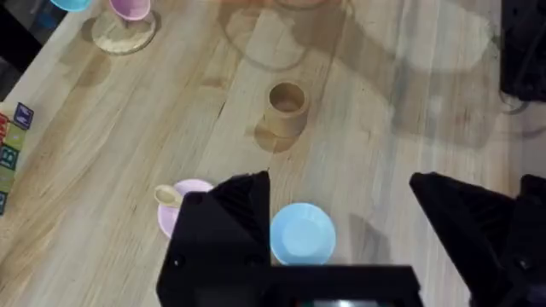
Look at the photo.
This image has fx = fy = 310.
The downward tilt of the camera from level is 67°.
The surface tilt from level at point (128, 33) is 3°.
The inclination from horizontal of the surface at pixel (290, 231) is 4°.
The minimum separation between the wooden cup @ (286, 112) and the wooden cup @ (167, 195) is 0.138 metres.
